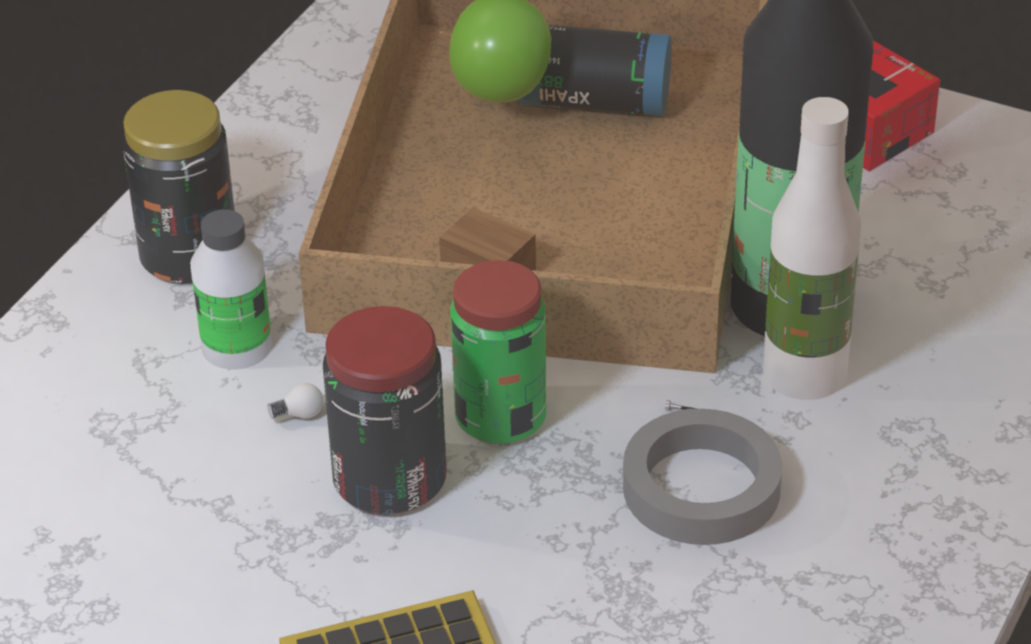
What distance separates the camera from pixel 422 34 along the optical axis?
216.4 centimetres

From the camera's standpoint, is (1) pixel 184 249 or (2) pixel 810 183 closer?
(2) pixel 810 183

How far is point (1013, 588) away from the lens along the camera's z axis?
66.31 inches

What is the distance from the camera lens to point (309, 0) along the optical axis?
3518mm

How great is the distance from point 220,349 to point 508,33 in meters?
0.34

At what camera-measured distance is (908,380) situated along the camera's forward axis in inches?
72.32

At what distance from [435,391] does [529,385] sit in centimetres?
9.2

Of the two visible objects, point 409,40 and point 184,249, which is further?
point 409,40

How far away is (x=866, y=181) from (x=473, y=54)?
12.68 inches

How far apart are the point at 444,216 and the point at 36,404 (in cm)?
35.0

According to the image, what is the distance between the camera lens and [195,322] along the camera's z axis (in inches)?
74.68

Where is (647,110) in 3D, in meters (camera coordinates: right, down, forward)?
(0.105, -0.168, 2.048)

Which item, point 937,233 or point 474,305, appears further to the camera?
point 937,233

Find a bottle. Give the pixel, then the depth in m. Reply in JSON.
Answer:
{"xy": [230, 294], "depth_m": 1.811}

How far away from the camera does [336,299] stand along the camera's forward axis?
1860 mm

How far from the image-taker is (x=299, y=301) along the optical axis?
1.91 metres

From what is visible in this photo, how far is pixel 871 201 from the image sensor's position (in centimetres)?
199.0

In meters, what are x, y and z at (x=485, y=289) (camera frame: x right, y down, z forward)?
(-0.020, -0.022, 1.733)
